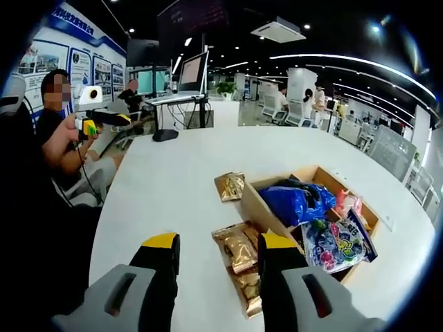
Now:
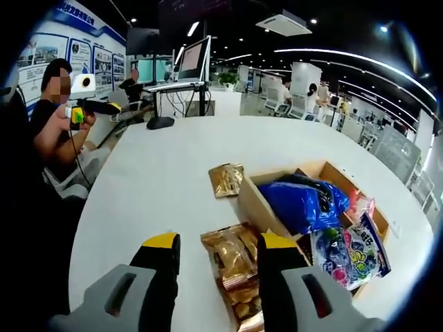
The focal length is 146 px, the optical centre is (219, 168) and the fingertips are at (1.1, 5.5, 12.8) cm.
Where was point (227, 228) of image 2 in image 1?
[233, 226]
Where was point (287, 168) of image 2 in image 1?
[282, 174]
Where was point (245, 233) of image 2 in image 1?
[248, 229]
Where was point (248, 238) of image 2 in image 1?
[251, 232]
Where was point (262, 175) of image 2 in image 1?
[261, 181]
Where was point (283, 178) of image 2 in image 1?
[278, 182]
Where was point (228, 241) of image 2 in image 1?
[234, 235]
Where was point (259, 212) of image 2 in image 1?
[260, 212]
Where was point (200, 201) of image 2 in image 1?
[207, 205]
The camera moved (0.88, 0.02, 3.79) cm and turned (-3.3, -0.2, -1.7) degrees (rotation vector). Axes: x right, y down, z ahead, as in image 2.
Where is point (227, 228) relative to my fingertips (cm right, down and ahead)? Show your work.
Match in image 1: (233, 226)
Lens distortion: small
Without the rotation = (233, 226) rotated by (3.3, 0.2, 1.7) degrees = (232, 217)
Shift in y = 217 − 228 = -11 px
Pixels from centre = 217 − 168 = 49 px
Depth = (focal length × move down − pixels from centre × move ahead) ÷ shift = (146 × 0.02 − 49 × 3.79) ÷ (-11) = (2.92 − 185.71) ÷ (-11) = -182.79 ÷ (-11) = 16.6 cm
Right of the camera ≈ 1.0 cm
Down from the camera ≈ 7.3 cm
Offset = (right, down, depth) − fingertips = (1.0, 7.3, 16.6) − (1.1, 5.5, 12.8) = (-0.1, 1.8, 3.8) cm
Would the fingertips close on that exact spot? no
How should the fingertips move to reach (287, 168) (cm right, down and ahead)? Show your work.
Match in image 1: (282, 174)
Lens distortion: small
Without the rotation = (282, 174) rotated by (3.3, 0.2, 1.7) degrees = (282, 167)
Shift in x = 282 − 287 = -5 px, too small to triangulate
Depth ≈ 20.7 cm
Right of the camera ≈ 10.5 cm
Down from the camera ≈ 0.0 cm
Offset = (right, down, depth) − fingertips = (10.5, 0.0, 20.7) − (1.1, 5.5, 12.8) = (9.4, -5.5, 7.9) cm
Would the fingertips close on that exact spot? no
